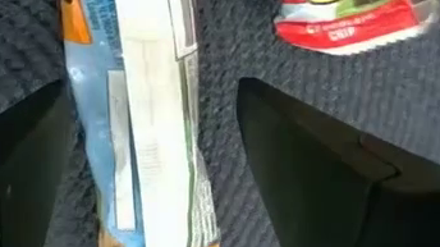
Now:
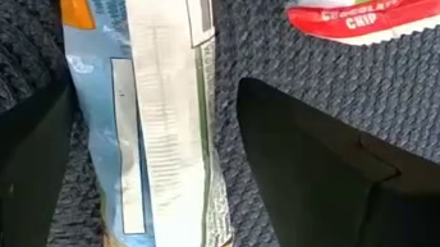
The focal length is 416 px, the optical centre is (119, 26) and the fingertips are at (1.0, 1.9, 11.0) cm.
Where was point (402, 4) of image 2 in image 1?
[376, 19]
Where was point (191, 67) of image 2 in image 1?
[175, 77]
